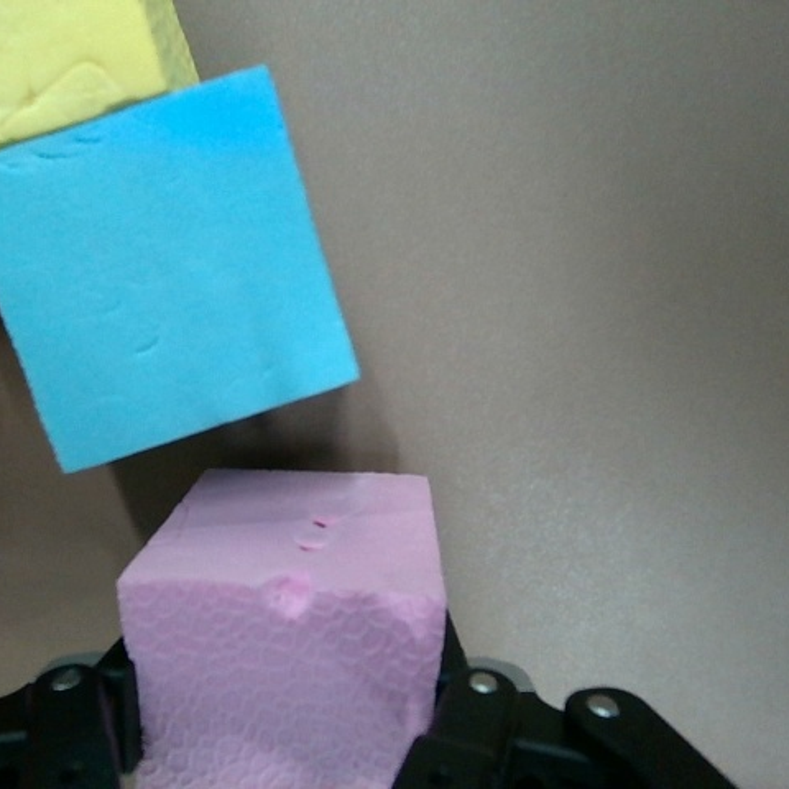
A grasp on the blue block at pixel (143, 239) requires a jaw opening of about two inches.
From the lens, the pink block at pixel (281, 607) is about four inches away.
Seen from the camera, the blue block at pixel (143, 239) lies at a depth of five inches.
From the pink block at pixel (281, 607) to the blue block at pixel (143, 239) it is three inches.
